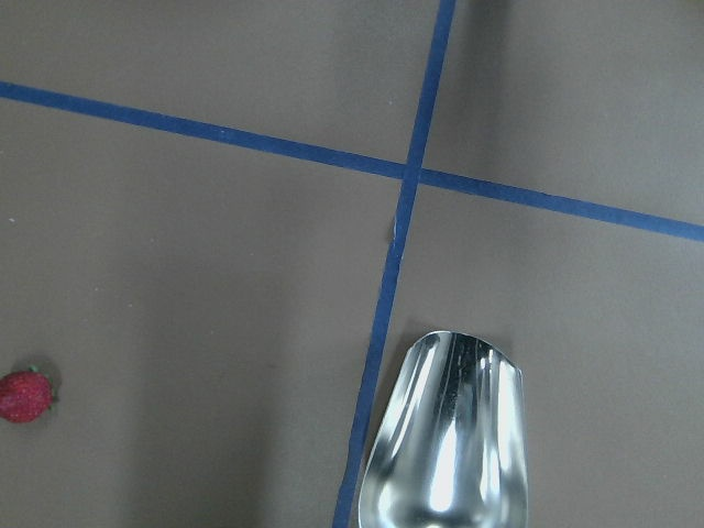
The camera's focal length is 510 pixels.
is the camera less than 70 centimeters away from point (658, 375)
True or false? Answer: true
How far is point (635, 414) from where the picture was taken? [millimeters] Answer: 331 millimeters
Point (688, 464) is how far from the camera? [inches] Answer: 13.1 inches
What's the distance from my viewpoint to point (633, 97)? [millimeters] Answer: 328 millimeters
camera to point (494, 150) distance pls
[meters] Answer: 0.325 meters
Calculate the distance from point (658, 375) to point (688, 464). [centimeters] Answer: 6.3 centimeters
